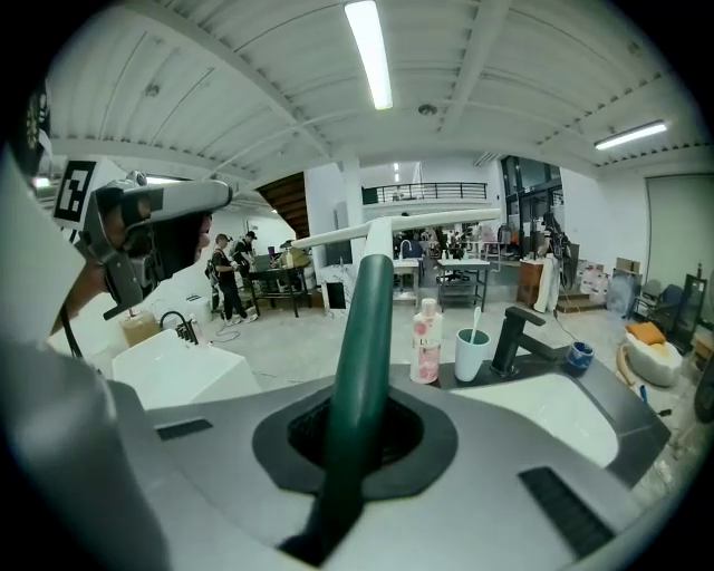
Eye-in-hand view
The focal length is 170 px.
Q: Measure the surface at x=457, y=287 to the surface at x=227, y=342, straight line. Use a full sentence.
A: Between the surface at x=457, y=287 and the surface at x=227, y=342, the distance is 385.3 cm.
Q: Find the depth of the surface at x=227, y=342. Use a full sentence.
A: Measured from the camera, the surface at x=227, y=342 is 211.8 cm away.
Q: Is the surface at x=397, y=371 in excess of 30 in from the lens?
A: no
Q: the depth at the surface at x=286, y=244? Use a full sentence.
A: From the viewpoint of this photo, the surface at x=286, y=244 is 403.0 cm away.
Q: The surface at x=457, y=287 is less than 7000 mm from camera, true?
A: yes
